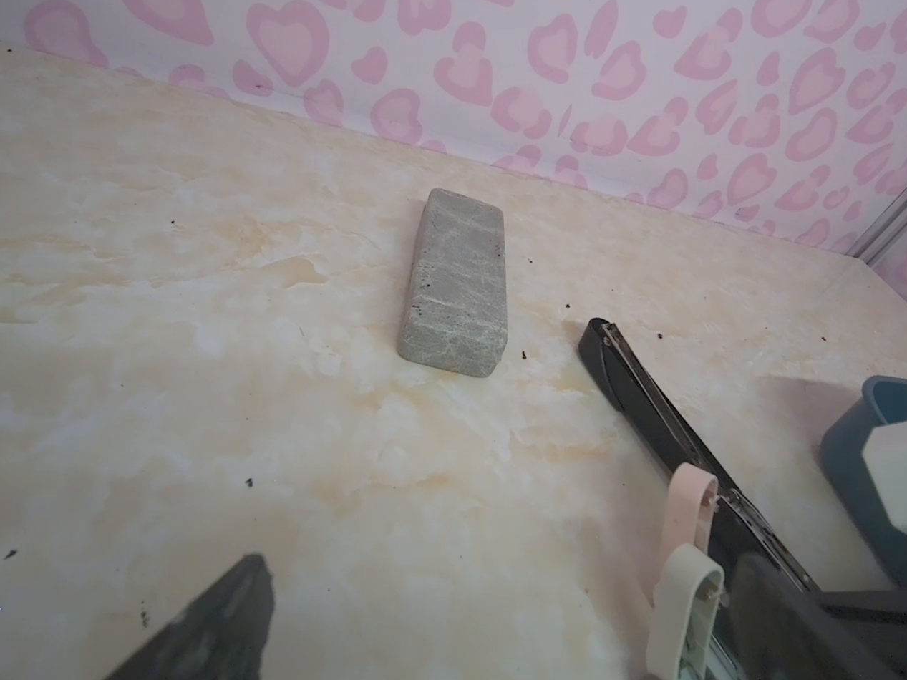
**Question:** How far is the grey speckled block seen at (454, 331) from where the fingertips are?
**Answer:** About 207 millimeters

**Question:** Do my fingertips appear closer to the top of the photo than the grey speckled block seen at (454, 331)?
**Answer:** No

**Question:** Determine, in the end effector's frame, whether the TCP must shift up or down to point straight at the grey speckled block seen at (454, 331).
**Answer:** Down

